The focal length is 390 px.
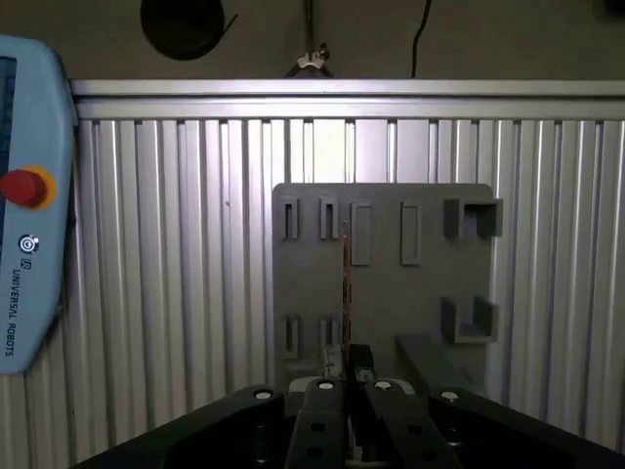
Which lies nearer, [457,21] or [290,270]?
[290,270]

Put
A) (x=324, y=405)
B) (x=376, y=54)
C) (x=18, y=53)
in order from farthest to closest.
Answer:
(x=376, y=54)
(x=18, y=53)
(x=324, y=405)

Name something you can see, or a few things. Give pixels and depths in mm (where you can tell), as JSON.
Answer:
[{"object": "ram", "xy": [346, 283]}, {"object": "teach pendant", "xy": [30, 195], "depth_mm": 310}, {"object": "grey fixture plate", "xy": [381, 283], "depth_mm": 365}]

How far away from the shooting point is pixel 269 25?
1126 mm

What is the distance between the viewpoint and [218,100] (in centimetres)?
35.8

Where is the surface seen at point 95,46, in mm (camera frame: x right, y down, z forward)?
(-648, -571, 1134)

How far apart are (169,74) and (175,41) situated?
9.3 centimetres

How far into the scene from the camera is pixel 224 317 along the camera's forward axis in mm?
374

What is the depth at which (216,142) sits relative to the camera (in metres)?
0.359

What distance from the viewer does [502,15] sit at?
1.163 meters

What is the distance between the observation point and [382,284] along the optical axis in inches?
14.36

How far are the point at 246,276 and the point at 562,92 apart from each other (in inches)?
13.53

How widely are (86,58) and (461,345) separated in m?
1.291

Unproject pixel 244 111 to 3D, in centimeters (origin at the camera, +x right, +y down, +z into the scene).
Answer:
(-6.3, -11.7, 35.5)

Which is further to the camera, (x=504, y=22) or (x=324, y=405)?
(x=504, y=22)

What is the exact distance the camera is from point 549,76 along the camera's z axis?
118.0 cm

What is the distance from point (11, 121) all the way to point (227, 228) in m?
0.199

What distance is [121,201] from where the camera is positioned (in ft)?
1.188
